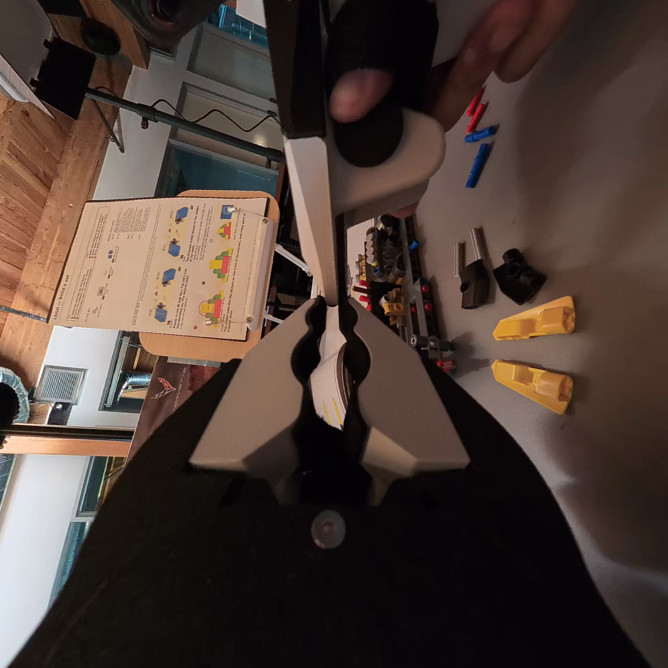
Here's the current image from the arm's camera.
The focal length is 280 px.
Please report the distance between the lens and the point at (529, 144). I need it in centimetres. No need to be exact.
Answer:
14 cm.
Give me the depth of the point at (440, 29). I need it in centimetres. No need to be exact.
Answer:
11 cm.
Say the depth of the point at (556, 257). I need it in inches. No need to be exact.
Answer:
5 in.
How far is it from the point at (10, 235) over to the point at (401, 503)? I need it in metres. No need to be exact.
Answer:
4.63 m.
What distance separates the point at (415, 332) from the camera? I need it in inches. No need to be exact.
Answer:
8 in.
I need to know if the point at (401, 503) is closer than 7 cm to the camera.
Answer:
Yep.
